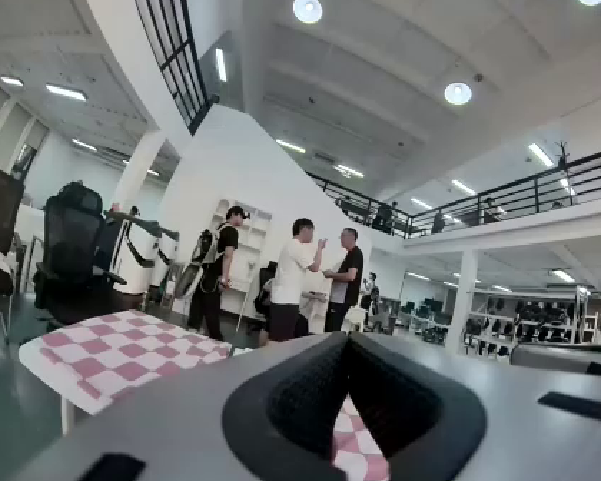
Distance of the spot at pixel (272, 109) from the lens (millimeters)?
Around 6072 mm.
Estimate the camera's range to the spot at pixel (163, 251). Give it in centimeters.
Around 304.5 cm.
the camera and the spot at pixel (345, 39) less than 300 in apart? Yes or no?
Yes.
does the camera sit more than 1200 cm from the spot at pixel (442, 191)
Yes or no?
No.
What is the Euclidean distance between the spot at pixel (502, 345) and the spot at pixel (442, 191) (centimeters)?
Around 471.0 cm.
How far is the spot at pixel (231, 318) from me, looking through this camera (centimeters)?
Around 339.1 cm.
